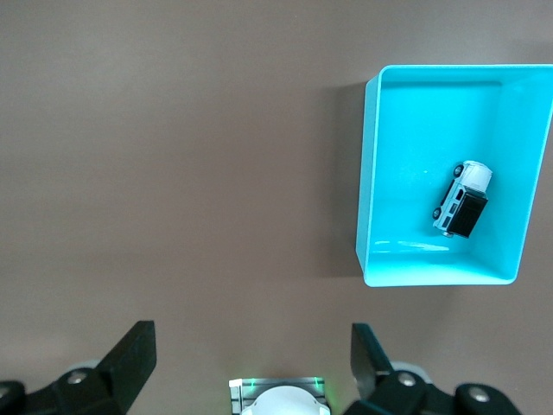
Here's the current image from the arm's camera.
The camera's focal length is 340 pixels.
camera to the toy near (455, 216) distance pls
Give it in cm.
54.5cm from the camera.

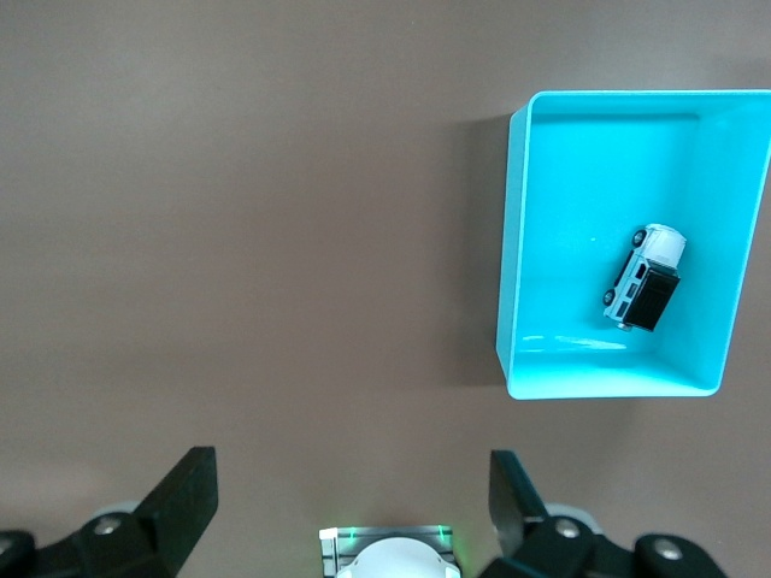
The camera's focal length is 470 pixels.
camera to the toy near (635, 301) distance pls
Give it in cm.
54.5cm from the camera.

